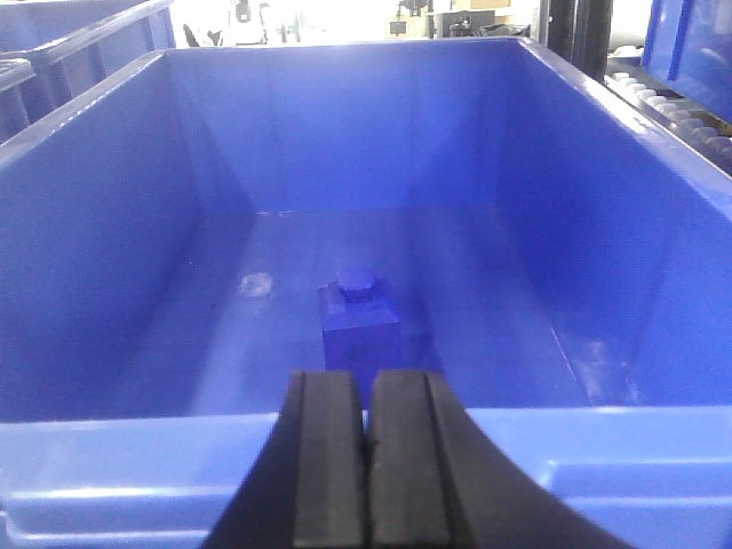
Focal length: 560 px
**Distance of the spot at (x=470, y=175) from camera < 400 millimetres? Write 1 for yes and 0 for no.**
0

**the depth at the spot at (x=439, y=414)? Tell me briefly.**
The depth of the spot at (x=439, y=414) is 92 millimetres.

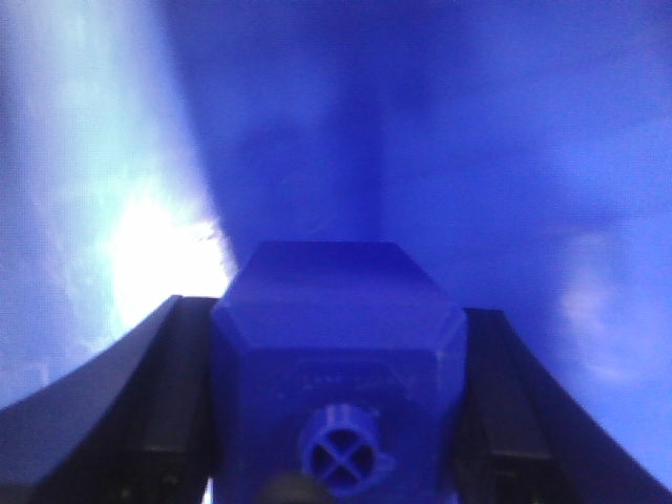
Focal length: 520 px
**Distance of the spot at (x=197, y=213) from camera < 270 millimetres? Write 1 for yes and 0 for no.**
1

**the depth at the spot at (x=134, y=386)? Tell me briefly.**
The depth of the spot at (x=134, y=386) is 83 millimetres.

